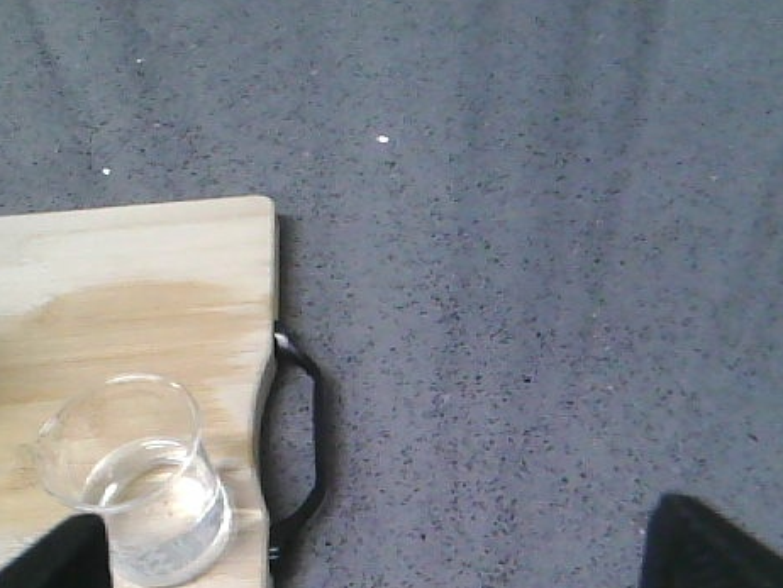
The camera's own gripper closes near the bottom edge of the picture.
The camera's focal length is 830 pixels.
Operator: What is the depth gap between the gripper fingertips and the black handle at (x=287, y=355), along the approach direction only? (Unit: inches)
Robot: 8.9 inches
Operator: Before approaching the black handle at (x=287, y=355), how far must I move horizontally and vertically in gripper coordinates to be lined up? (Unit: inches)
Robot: Left by 1.5 inches, down by 2.3 inches
